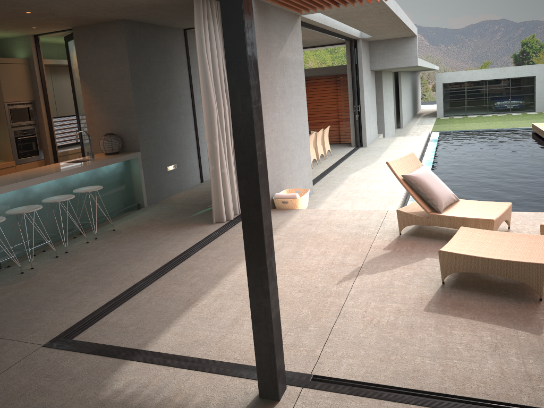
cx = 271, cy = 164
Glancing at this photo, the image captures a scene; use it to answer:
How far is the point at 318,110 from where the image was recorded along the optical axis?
19.4 meters

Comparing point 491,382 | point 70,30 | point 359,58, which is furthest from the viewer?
point 359,58

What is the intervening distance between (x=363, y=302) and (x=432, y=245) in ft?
4.79

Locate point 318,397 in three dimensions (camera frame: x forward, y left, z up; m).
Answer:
(2.61, -0.26, -1.29)

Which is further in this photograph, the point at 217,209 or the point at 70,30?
the point at 70,30

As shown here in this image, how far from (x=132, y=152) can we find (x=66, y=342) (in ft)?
14.2

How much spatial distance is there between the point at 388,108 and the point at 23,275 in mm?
16747

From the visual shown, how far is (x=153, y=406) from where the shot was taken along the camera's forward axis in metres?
2.65

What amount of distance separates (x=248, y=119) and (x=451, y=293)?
242 cm

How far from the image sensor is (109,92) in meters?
7.51

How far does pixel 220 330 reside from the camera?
3.48 m

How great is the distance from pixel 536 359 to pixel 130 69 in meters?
6.46

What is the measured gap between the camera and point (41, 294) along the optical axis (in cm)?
440

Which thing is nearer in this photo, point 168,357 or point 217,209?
point 168,357

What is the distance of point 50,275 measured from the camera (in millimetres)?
4870

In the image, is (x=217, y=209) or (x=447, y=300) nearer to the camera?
(x=447, y=300)

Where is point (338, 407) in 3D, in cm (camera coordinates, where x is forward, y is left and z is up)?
(251, -36, -130)

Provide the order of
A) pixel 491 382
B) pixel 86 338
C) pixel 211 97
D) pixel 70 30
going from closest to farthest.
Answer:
pixel 491 382, pixel 86 338, pixel 211 97, pixel 70 30

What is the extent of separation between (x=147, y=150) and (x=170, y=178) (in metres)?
0.81

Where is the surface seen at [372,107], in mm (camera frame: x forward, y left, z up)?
(15569, -3321, 1891)

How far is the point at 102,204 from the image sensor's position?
690cm

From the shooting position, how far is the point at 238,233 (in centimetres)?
581

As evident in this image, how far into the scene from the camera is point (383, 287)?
13.0 ft
